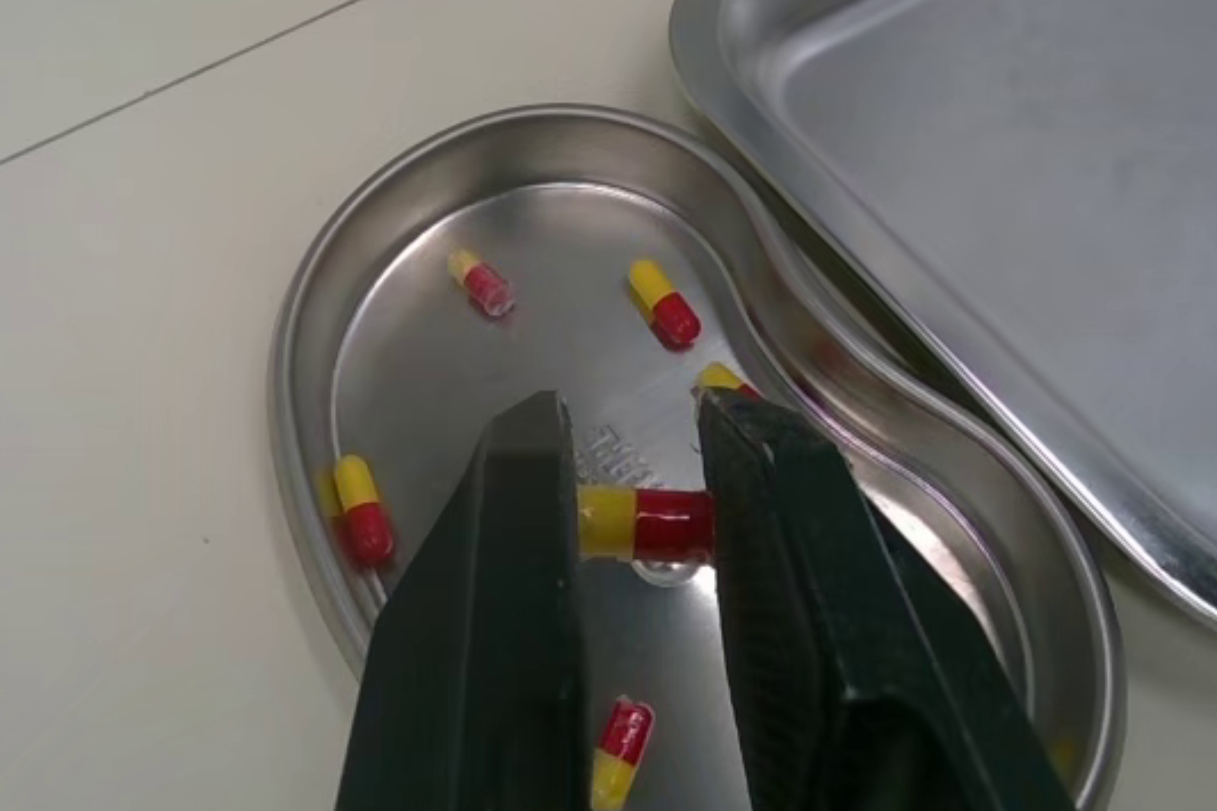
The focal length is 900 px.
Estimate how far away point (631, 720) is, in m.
0.162
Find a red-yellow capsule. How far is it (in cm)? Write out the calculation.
Pixel: (366, 522)
Opposite edges: (348, 455), (376, 565)
Apparent size = √((376 - 348)² + (565 - 455)²) = 114 px
Physical size ≈ 2.4 cm
Distance = focal length × physical size / apparent size = 900 × 2.4 / 114 = 18.9 cm
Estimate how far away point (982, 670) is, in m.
0.062
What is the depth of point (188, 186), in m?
0.241
